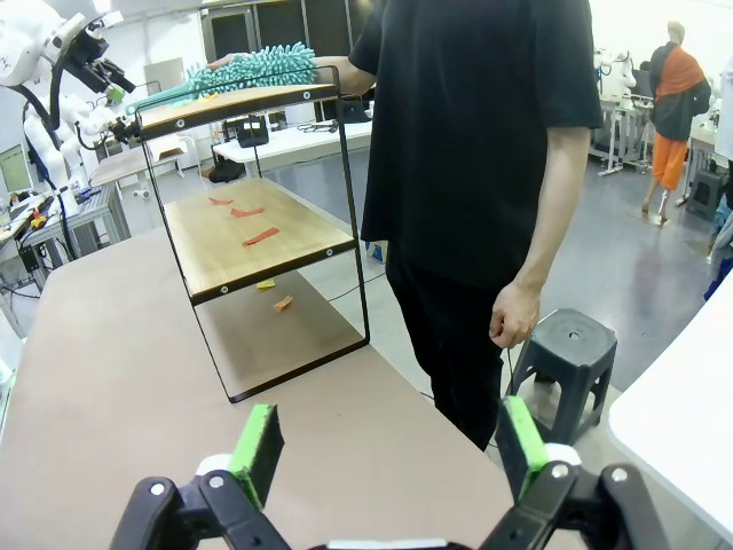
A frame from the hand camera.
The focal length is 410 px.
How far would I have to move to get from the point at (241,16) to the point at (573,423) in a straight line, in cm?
Looks like 678.2 centimetres.
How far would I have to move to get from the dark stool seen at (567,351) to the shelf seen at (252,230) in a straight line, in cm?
Looks like 95.4 centimetres.
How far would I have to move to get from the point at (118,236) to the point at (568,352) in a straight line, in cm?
Looks like 227.7 centimetres.
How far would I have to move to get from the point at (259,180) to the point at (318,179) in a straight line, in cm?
Looks like 327.7 centimetres.
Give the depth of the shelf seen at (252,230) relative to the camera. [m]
That's 0.549 metres.
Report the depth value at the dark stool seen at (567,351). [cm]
Close to 109.3 centimetres.
